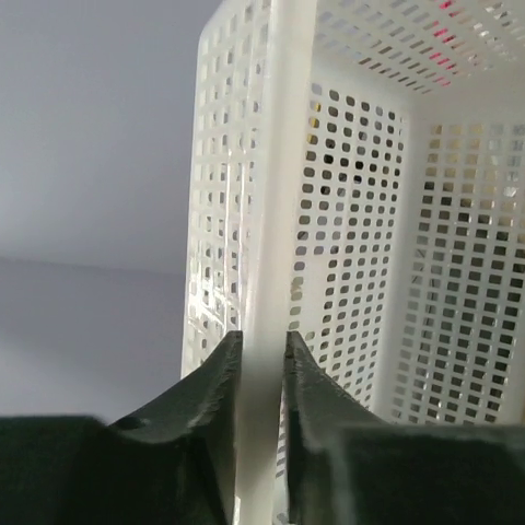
Question: What's the approach-axis offset to the white lattice basket at column 384, row 142 from the fingertips? (in cm) Leave out the unit.
Answer: 17.1

Question: Gripper pointing at the white lattice basket at column 384, row 142 with under 4 cm of offset from its axis? (Y/N)
Answer: N

